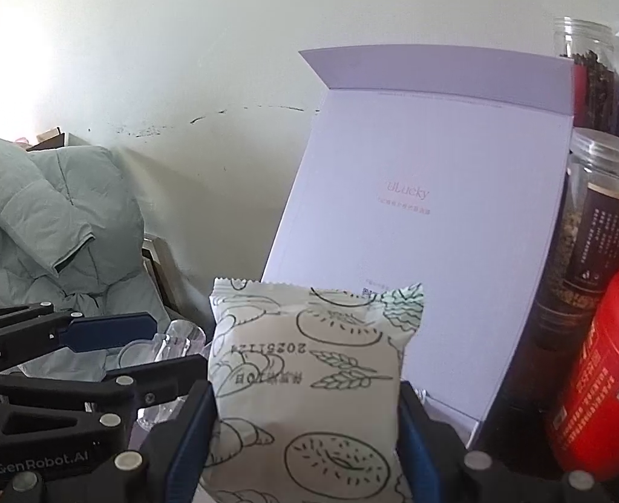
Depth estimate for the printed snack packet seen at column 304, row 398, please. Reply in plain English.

That's 9.5 cm.

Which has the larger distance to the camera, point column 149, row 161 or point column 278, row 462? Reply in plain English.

The more distant is point column 149, row 161.

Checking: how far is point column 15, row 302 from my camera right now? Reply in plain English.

It's roughly 53.6 cm from the lens.

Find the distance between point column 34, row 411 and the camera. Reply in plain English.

8.9 cm, roughly.

